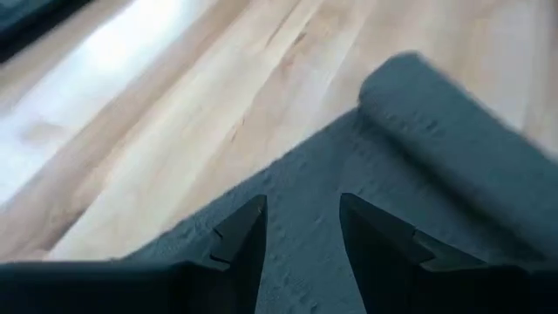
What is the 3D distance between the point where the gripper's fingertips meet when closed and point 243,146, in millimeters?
94

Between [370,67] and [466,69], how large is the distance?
78 millimetres

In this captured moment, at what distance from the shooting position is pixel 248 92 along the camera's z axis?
21.5 centimetres

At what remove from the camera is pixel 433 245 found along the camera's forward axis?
66mm

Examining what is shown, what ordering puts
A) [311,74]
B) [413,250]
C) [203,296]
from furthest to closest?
[311,74] > [413,250] > [203,296]

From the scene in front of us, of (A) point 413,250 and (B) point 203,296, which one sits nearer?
(B) point 203,296

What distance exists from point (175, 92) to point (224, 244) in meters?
0.180

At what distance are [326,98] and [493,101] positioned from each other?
126 millimetres

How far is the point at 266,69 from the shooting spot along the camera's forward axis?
8.95 inches

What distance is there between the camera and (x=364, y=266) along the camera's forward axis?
0.083 m

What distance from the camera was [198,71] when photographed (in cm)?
22.7

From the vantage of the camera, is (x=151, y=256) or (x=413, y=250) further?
(x=151, y=256)

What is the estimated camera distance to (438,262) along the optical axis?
0.057 m

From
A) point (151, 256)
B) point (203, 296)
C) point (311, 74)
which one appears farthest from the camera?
point (311, 74)

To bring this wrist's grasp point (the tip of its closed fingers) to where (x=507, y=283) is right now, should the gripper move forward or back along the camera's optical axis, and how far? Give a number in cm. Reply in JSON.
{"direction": "back", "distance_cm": 7.1}

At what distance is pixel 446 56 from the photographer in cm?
23.4

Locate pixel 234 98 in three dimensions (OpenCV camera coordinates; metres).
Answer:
(-0.035, -0.046, 0.213)

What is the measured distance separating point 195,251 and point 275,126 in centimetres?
14.6

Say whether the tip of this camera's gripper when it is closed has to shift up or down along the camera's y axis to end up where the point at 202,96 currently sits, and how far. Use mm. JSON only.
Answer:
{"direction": "up", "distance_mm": 67}

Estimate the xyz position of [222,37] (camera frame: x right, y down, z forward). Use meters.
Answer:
(-0.052, -0.108, 0.247)

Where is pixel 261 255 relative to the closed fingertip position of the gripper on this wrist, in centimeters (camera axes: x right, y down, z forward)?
(-1.6, 1.1, -2.1)

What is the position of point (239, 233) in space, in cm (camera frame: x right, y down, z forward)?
(-1.1, 1.9, 7.1)

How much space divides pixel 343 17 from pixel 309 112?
0.387 feet

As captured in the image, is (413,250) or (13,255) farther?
(13,255)

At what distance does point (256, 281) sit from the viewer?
0.083 meters

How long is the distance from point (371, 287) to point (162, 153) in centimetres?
15.9

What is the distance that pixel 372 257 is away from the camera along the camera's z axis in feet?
0.256
